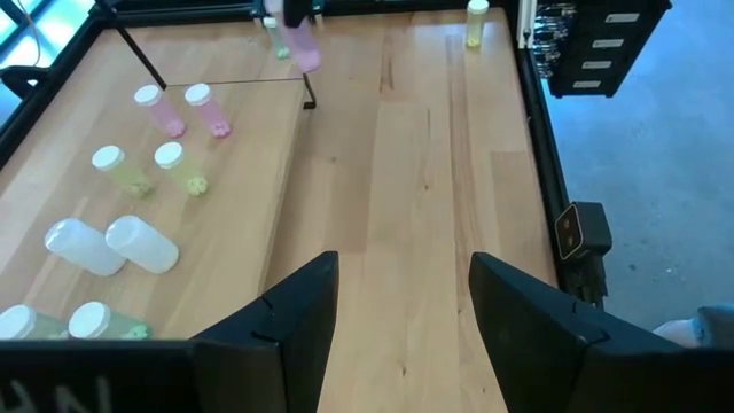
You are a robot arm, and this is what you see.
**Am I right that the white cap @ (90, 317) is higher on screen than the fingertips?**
No.

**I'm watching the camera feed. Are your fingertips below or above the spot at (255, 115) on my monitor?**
In the picture, the fingertips are below the spot at (255, 115).

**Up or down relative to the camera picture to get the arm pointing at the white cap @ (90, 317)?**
Needs to go down.

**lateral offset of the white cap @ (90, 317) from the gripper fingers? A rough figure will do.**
Roughly 220 millimeters left.

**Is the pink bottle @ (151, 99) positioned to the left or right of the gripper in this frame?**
Confirmed: left.

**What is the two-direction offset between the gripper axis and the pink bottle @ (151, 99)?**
Go 249 millimeters left and 32 millimeters up.

